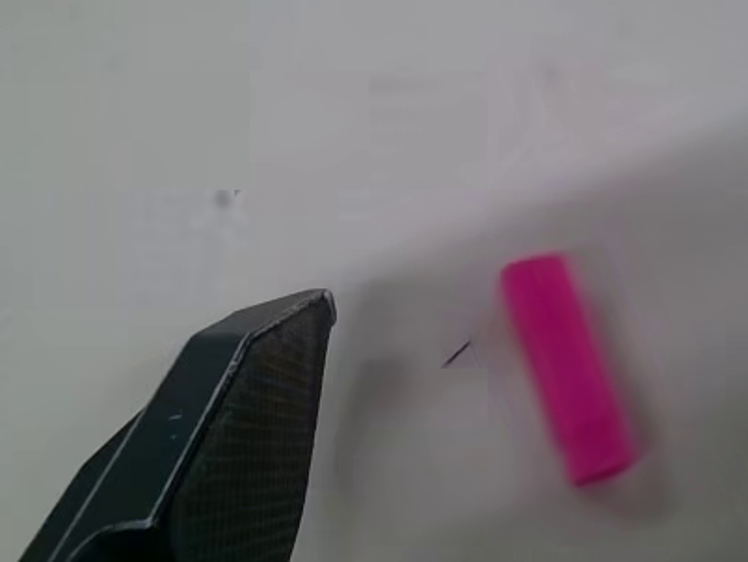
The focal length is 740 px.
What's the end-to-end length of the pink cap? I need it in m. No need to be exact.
about 0.04 metres

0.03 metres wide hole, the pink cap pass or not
yes

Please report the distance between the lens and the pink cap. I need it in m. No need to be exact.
about 0.11 metres

